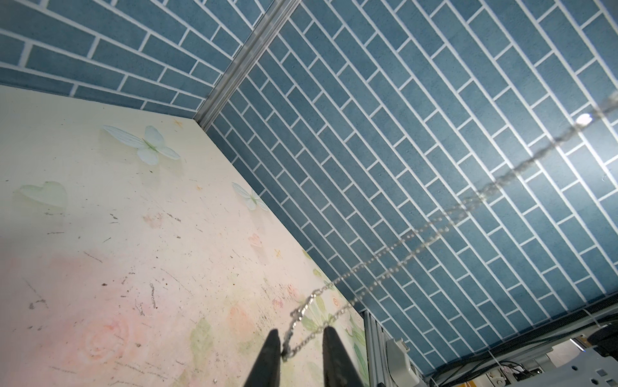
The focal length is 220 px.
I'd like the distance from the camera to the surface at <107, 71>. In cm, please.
35.2cm
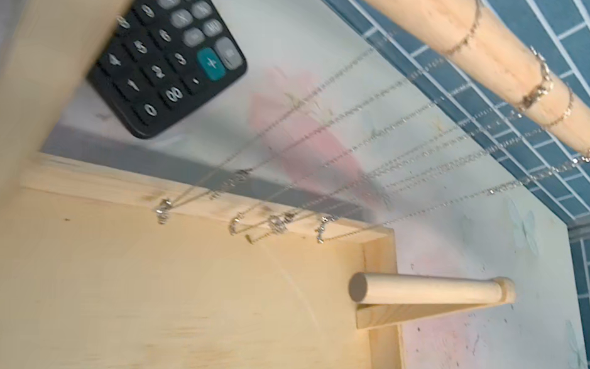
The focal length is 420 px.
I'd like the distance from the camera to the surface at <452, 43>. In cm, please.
11.4cm
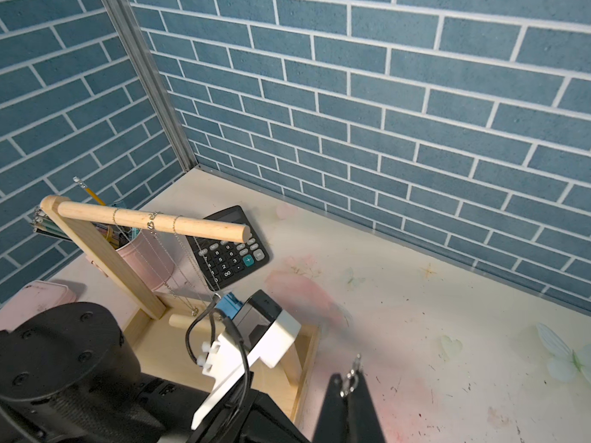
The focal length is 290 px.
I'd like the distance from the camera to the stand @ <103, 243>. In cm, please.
42.6cm
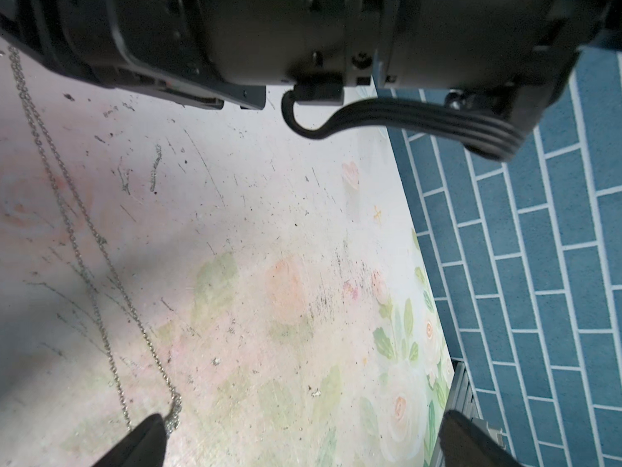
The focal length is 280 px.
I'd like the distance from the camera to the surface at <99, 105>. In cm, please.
14.5cm
